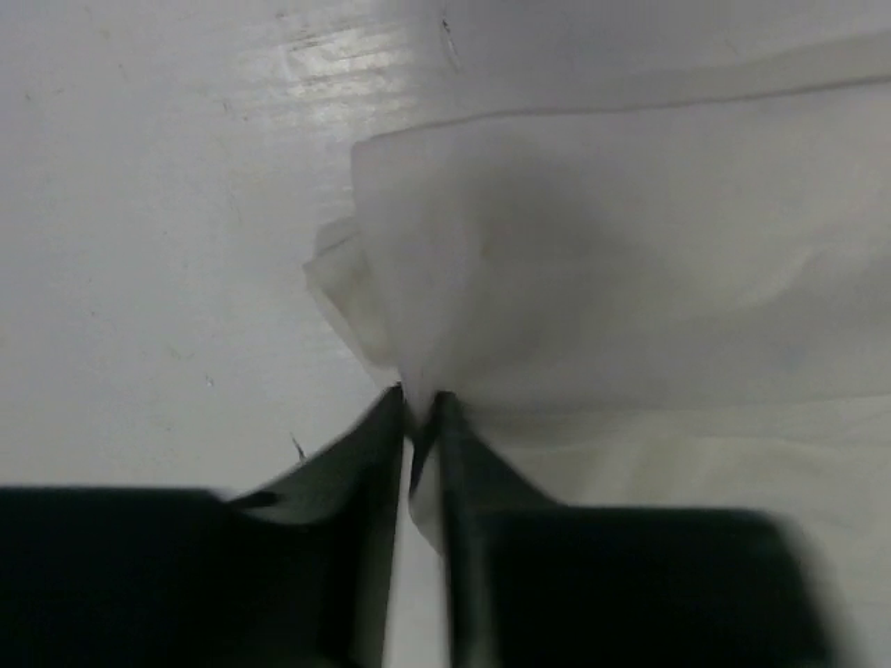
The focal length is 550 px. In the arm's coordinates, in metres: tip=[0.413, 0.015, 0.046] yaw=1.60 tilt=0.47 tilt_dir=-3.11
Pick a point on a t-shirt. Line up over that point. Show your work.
T-shirt: pixel (599, 279)
Going straight down, the gripper lands at: (425, 360)
Gap right in the image ~ 0.053 m
Gap up in the image ~ 0.026 m
Image right, in the arm's axes = (cos(yaw), sin(yaw)) = (cos(1.60), sin(1.60)) = (-0.029, 1.000)
Image up, in the arm's axes = (-sin(yaw), cos(yaw)) = (-1.000, -0.029)
Move = gap right * image right + gap up * image up = 0.053 * (-0.029, 1.000) + 0.026 * (-1.000, -0.029) = (-0.028, 0.052) m
New position = tip + move = (0.413, 0.015) + (-0.028, 0.052) = (0.385, 0.067) m
Length of the move = sqrt((-0.028)**2 + 0.052**2) = 0.059 m
Lined up before moving (within 0.02 m)? 0.059 >= 0.02, so no
